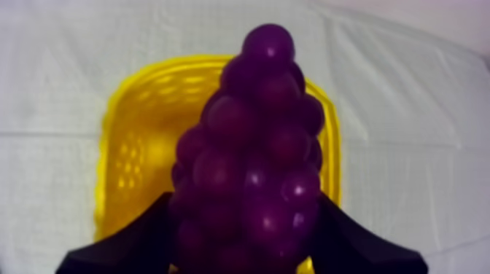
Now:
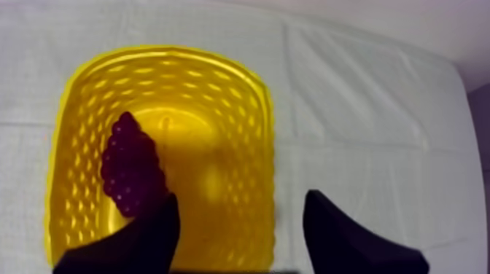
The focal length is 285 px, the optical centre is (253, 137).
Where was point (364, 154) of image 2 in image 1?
[403, 155]
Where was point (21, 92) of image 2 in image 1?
[42, 98]
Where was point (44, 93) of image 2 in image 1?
[69, 98]
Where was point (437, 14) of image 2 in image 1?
[474, 13]
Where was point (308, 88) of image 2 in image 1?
[353, 88]
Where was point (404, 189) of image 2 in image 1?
[437, 189]
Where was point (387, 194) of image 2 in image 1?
[422, 194]
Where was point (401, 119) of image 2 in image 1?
[436, 118]
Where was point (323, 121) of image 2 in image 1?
[367, 123]
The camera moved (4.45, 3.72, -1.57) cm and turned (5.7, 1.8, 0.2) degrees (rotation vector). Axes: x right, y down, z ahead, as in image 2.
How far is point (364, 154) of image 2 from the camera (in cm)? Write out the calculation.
In image 1: (403, 155)
Lens distortion: too large to triangulate
Depth ≈ 37.6 cm
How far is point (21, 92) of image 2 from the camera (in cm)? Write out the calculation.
In image 1: (42, 98)
Lens distortion: too large to triangulate
Depth ≈ 26.5 cm
